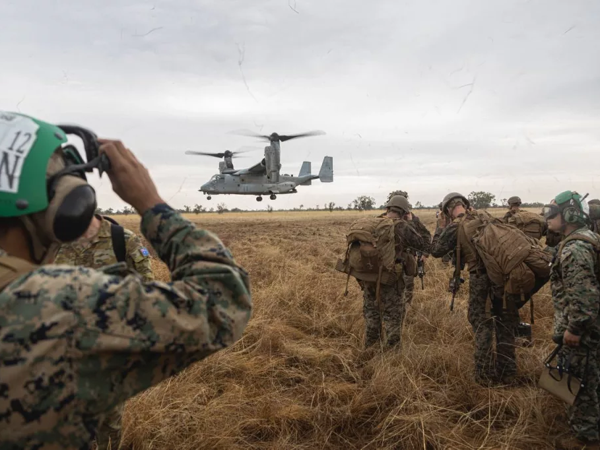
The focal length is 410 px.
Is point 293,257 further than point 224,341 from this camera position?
Yes

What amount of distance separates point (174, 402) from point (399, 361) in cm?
238

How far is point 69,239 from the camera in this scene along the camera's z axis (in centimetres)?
118

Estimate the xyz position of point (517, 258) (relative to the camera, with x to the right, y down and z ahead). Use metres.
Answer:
(2.20, 0.34, 4.18)

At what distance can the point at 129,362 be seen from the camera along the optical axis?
104 cm

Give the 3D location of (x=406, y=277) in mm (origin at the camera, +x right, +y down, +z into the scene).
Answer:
(1733, 852, 6687)

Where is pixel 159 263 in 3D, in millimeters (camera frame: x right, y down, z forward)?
(-3359, 922, 9733)

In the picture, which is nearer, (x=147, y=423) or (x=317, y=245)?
(x=147, y=423)

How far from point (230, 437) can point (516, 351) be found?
3.65 meters

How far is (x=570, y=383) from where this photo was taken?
3.22 m

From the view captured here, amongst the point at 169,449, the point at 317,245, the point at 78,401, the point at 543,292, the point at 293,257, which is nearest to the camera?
the point at 78,401

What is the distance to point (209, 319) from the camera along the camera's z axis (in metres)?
1.10

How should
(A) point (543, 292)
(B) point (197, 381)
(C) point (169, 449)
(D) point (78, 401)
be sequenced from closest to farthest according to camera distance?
1. (D) point (78, 401)
2. (C) point (169, 449)
3. (B) point (197, 381)
4. (A) point (543, 292)

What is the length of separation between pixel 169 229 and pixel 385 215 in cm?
473

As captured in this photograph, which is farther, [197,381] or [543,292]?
[543,292]

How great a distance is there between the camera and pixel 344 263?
5.42 metres

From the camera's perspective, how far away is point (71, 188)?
1138mm

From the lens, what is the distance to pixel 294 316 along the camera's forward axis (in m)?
6.20

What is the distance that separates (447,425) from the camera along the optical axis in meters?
3.38

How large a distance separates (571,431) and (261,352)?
3.12 metres

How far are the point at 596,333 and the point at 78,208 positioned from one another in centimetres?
370

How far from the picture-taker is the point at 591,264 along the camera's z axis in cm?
315

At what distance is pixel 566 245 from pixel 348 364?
2595mm
